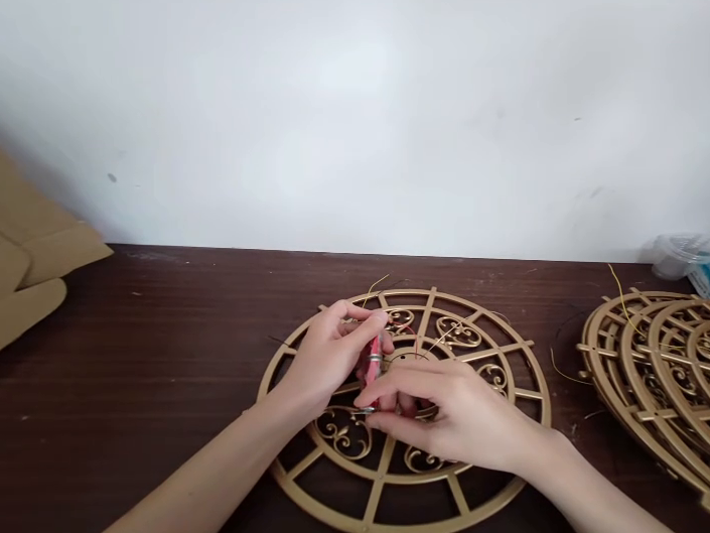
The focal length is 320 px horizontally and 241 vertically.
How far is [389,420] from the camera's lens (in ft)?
0.798

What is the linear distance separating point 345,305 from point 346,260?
0.170 meters

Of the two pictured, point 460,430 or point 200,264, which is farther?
point 200,264

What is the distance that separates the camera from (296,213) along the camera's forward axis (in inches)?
17.38

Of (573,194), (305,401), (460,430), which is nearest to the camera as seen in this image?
(460,430)

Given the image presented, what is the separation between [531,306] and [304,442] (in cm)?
30.1

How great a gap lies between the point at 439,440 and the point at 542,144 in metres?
0.358

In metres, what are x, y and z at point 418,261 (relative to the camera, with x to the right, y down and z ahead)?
(0.097, -0.011, 0.482)

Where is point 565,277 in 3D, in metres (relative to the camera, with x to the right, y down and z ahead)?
(0.311, 0.025, 0.427)

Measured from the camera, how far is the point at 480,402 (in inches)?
8.18

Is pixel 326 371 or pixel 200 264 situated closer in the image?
pixel 326 371

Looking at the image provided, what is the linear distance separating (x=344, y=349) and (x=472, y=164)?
0.923ft

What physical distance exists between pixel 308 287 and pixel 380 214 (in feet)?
0.508

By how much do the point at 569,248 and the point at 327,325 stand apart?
15.50 inches

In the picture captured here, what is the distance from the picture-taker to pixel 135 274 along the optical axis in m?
0.486

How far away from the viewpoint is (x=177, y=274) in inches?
18.95

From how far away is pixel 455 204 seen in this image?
383 millimetres

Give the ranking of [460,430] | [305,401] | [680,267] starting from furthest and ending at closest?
[680,267], [305,401], [460,430]

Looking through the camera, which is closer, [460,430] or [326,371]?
[460,430]

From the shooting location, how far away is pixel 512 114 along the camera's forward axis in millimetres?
277

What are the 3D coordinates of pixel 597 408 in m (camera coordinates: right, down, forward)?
(0.231, 0.181, 0.284)

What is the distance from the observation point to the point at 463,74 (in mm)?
269

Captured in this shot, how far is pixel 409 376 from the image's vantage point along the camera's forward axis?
232mm
